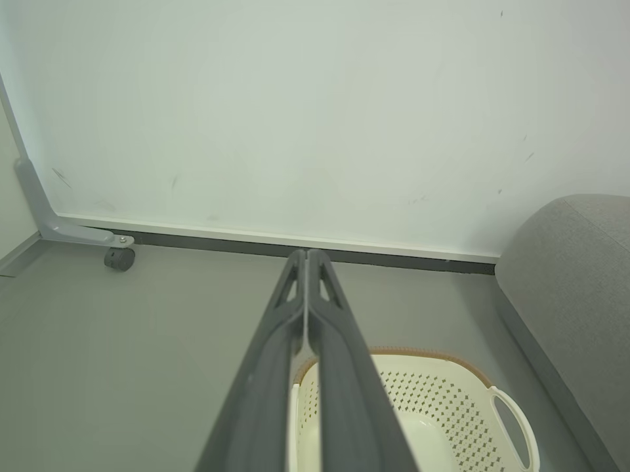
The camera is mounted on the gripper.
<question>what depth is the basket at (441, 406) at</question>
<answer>Approx. 20.2 in.</answer>
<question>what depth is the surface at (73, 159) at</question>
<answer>Approx. 26.2 in.</answer>
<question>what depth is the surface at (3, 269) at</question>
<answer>Approx. 24.9 in.</answer>
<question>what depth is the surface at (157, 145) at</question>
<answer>Approx. 25.9 in.</answer>
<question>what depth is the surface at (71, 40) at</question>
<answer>Approx. 21.6 in.</answer>
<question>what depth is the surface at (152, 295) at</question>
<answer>Approx. 26.3 in.</answer>
